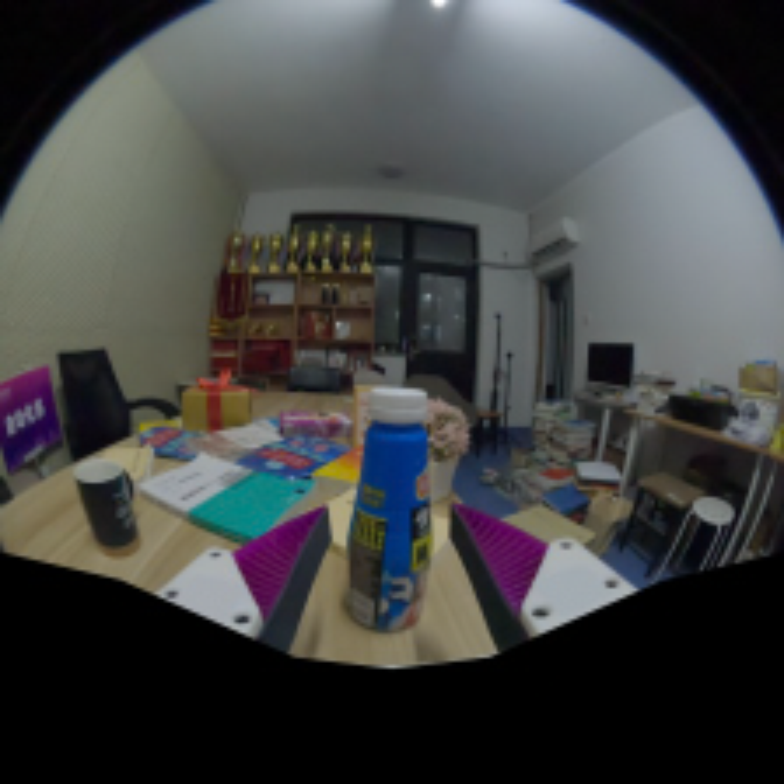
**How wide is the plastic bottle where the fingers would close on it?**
4.9 cm

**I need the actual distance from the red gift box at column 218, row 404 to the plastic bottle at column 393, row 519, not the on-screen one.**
70.3 cm

